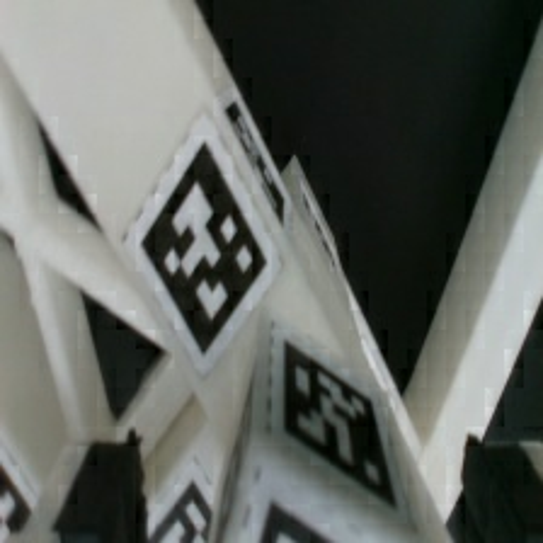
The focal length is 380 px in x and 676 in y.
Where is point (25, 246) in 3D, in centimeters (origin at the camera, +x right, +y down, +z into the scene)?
(-6.6, -0.3, 10.1)

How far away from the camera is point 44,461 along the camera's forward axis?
0.386 feet

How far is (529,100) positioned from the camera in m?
0.163

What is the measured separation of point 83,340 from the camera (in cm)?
11.9

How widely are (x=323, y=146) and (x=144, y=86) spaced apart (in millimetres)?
109

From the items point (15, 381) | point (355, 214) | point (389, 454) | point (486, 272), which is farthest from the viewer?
point (355, 214)

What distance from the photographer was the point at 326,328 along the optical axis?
9.2cm

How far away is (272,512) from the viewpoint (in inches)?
2.39

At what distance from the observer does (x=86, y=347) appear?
0.396 feet

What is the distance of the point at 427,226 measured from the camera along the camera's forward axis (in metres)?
0.186

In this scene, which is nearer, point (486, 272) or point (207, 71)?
point (207, 71)

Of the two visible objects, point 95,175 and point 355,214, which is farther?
point 355,214

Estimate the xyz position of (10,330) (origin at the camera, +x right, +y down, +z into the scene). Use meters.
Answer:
(-0.085, 0.011, 0.123)

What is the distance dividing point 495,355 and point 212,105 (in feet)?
0.446

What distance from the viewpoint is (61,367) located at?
11.3 cm

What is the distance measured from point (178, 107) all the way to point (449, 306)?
144mm

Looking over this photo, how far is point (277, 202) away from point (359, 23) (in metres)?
0.096

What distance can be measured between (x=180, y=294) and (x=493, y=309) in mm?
130

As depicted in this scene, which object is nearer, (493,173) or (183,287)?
(183,287)

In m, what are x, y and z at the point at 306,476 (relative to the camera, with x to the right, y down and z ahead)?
(0.005, 0.019, 0.061)

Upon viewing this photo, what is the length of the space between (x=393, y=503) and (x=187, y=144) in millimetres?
59

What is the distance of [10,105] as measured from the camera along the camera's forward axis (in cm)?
9.1

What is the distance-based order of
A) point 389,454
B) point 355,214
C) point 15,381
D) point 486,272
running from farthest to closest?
1. point 355,214
2. point 486,272
3. point 15,381
4. point 389,454
